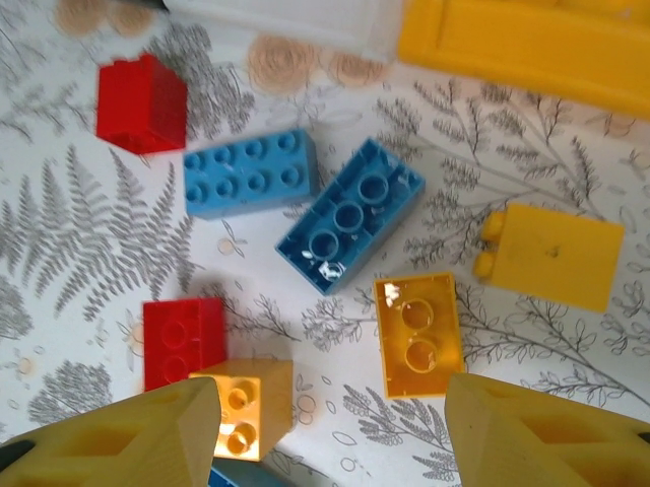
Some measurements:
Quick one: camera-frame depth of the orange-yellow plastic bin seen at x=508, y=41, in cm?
14.4
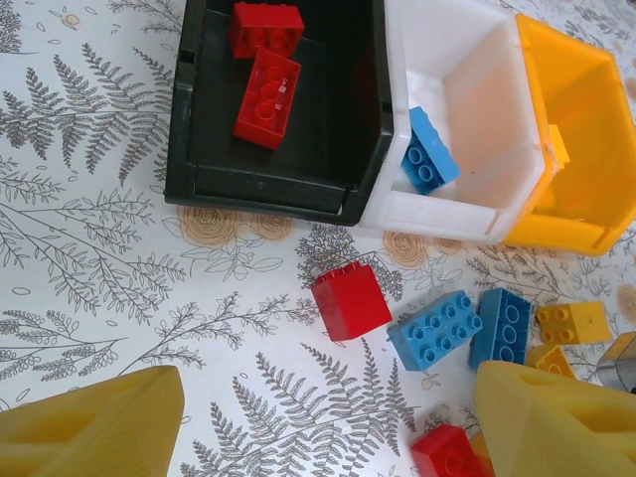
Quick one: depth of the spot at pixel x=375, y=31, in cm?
24.3
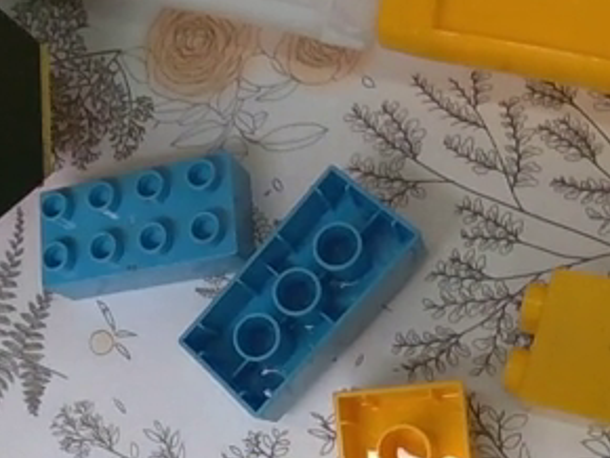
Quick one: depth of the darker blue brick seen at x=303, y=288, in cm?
22.7
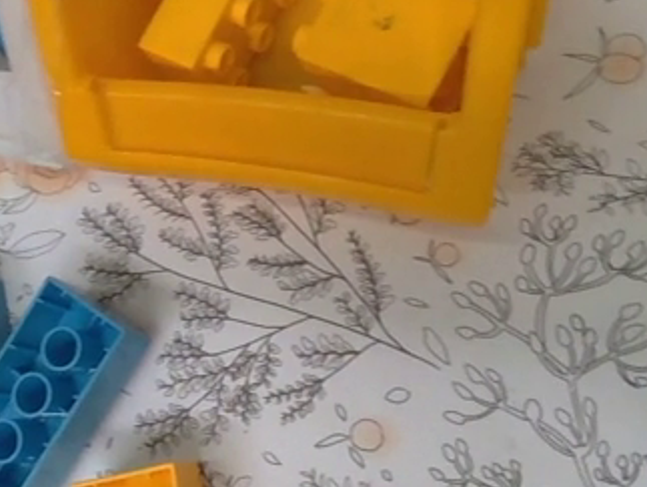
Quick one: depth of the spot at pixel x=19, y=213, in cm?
25.7
